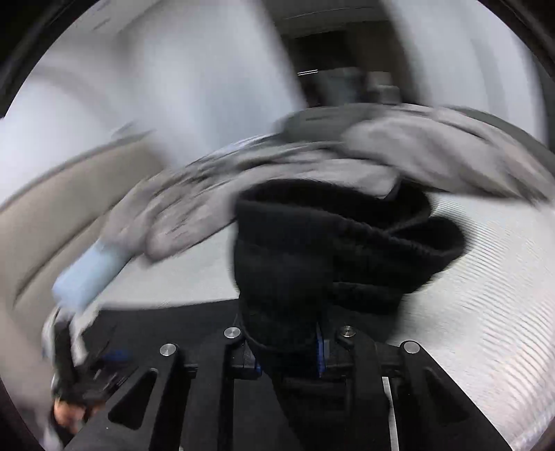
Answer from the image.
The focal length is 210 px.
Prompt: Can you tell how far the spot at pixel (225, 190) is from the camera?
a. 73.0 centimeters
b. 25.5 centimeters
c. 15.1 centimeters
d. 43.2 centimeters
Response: a. 73.0 centimeters

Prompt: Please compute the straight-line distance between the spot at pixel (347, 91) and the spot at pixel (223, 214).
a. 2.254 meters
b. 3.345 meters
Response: b. 3.345 meters

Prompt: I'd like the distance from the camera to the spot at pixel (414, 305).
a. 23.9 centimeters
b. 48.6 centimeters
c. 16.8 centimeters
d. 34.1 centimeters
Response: a. 23.9 centimeters

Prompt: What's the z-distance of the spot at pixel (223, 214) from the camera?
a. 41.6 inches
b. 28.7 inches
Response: b. 28.7 inches

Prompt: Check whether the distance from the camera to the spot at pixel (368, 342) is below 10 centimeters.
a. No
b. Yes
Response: b. Yes

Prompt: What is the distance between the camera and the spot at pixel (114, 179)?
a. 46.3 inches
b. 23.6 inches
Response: a. 46.3 inches

